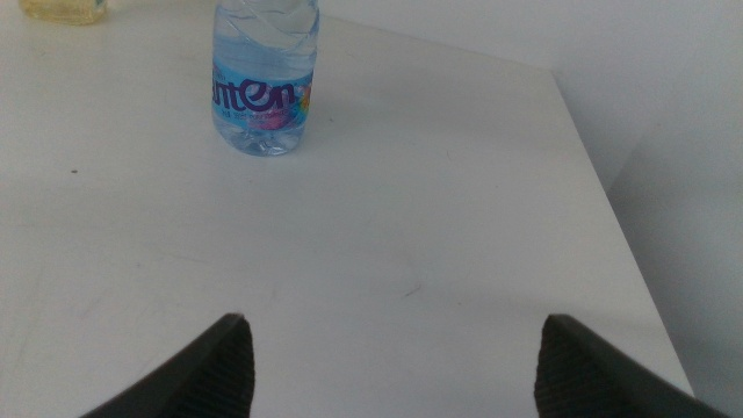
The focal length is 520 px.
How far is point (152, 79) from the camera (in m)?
0.41
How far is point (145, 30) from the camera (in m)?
0.46
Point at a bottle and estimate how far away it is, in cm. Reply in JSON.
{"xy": [264, 28], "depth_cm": 32.0}
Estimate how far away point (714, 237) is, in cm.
49.6
